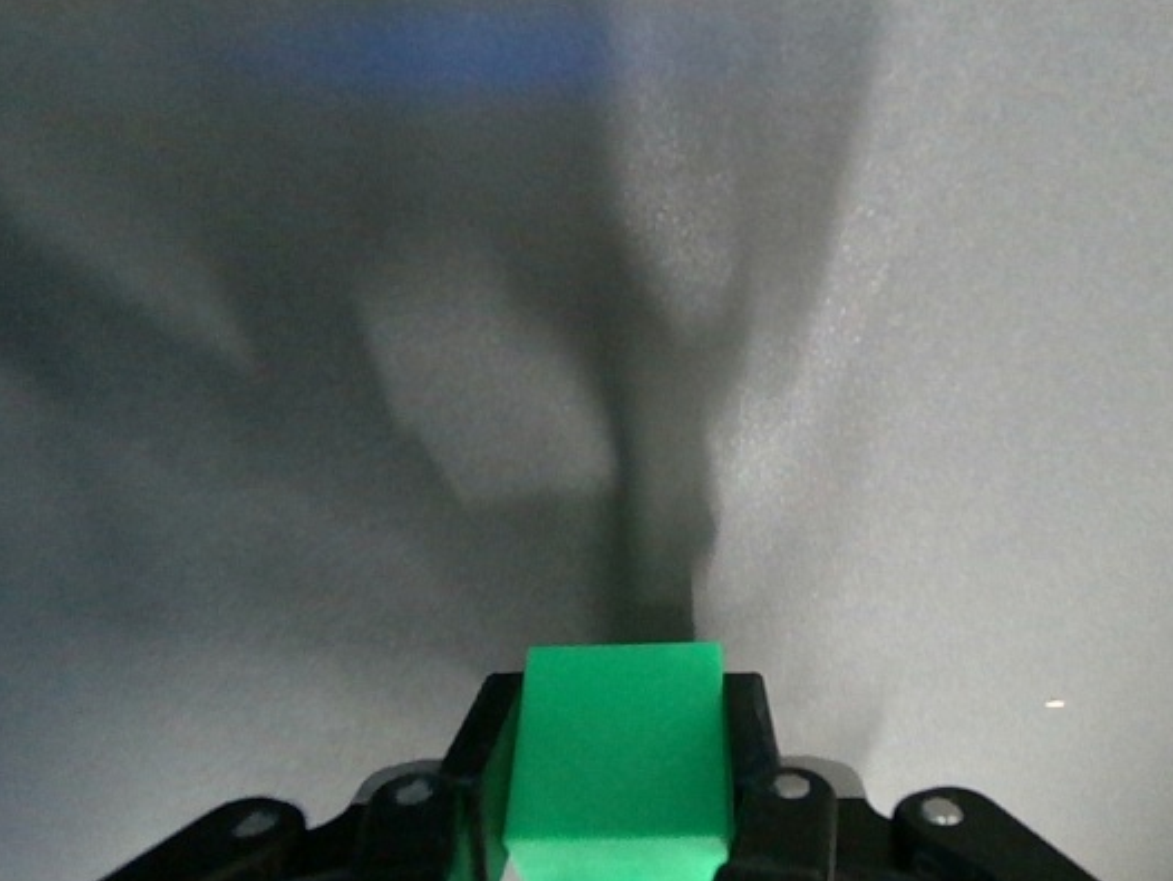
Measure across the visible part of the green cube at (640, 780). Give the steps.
Real size: about 3.2 cm
Opposite edges: (514, 784), (728, 778)
Size in the image = sqrt((728 - 514)^2 + (784 - 778)^2) = 214 px
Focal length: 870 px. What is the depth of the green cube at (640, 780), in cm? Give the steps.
Depth = focal length * real size / size in the image = 870 * 3.2 / 214 = 13.0 cm
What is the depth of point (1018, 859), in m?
0.10
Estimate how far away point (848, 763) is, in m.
0.23
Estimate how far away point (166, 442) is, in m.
0.14
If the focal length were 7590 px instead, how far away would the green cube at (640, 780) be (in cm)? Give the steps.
Depth = focal length * real size / size in the image = 7590 * 3.2 / 214 = 113.5 cm
